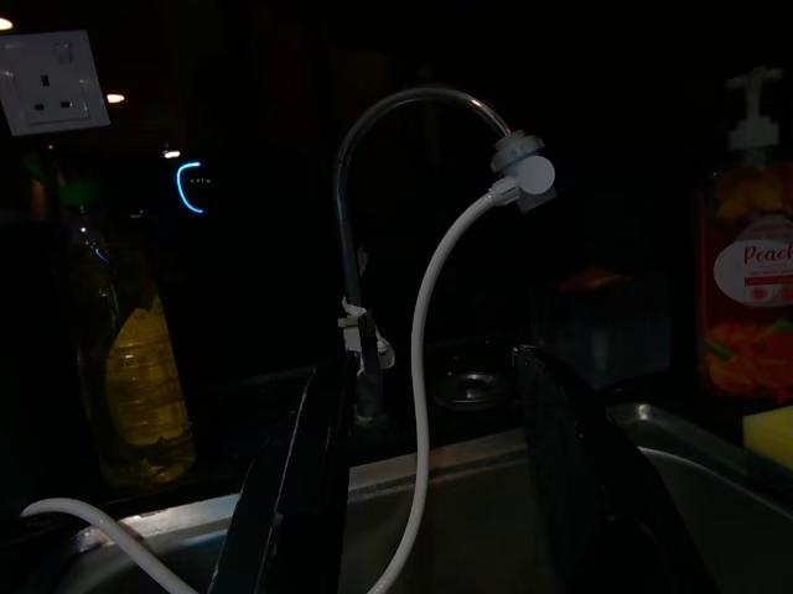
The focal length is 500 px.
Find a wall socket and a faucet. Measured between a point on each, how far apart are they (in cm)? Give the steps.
Wall socket: at (51, 92), depth ≈ 43.1 cm
Faucet: at (369, 413), depth ≈ 46.8 cm
Difference across the image ≈ 40.2 cm
Depth difference = 46.8 − 43.1 = 3.7 cm
Distance = √(difference across the image² + depth difference²) = √(40.2² + 3.7²) = 40.4 cm
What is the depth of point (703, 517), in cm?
38.7
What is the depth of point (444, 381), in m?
0.52
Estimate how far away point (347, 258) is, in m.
0.45
